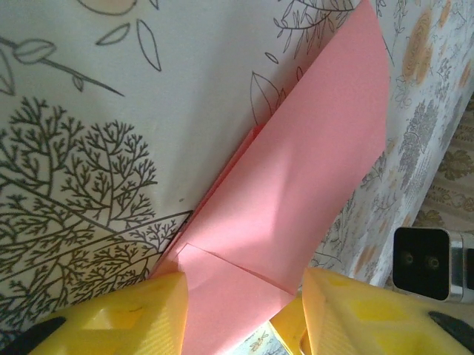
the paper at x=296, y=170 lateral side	right
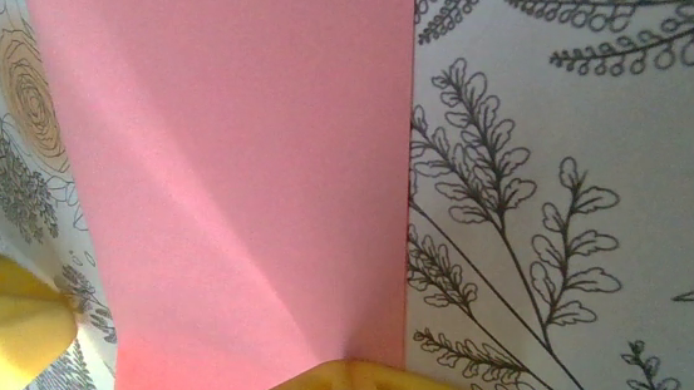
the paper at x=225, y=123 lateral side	left
